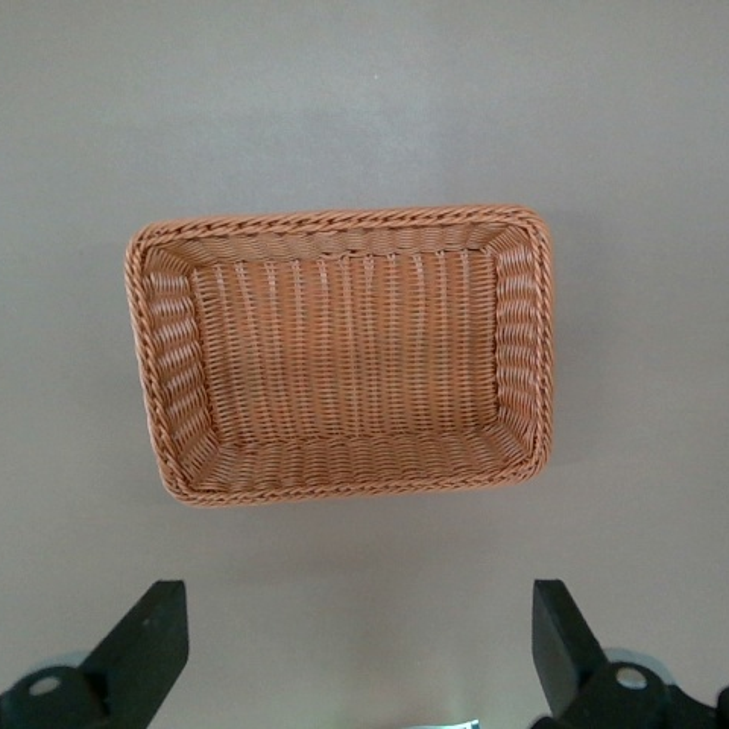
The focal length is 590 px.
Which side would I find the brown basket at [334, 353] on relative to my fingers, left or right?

left

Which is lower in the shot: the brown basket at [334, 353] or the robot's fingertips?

the robot's fingertips

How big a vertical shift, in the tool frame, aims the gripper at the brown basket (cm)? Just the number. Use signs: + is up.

4.5

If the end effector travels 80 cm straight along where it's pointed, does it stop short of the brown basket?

no

